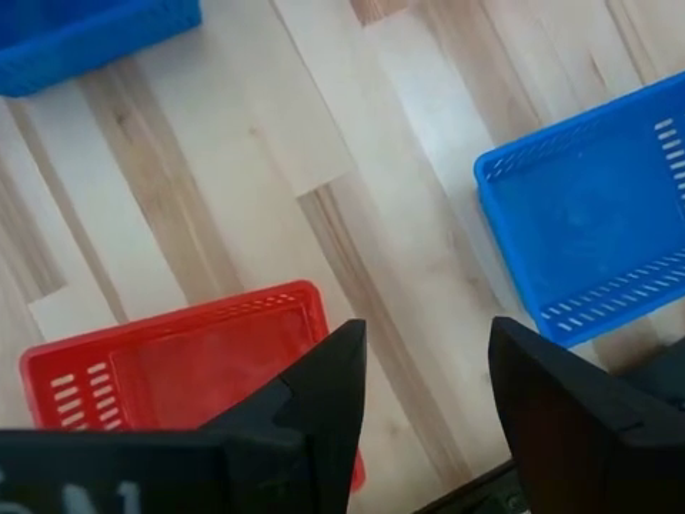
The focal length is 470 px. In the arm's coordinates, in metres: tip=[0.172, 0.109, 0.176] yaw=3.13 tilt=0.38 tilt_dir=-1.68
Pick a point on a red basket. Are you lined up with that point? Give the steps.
Red basket: at (150, 373)
Where the gripper would land: (392, 294)
Offset right in the image ≈ -0.153 m
Offset up in the image ≈ -0.050 m
Image right, in the arm's axes = (cos(yaw), sin(yaw)) = (cos(3.13), sin(3.13)) = (-1.000, 0.012)
Image up, in the arm's axes = (-sin(yaw), cos(yaw)) = (-0.012, -1.000)
Move = offset right * image right + offset up * image up = -0.153 * (-1.000, 0.012) + (-0.050) * (-0.012, -1.000) = (0.154, 0.048) m
Target = tip + move = (0.172, 0.109) + (0.154, 0.048) = (0.326, 0.157) m
Distance to move = sqrt(0.154^2 + 0.048^2) = 0.161 m
Lined up (within 0.02 m)? 0.161 >= 0.02, so no
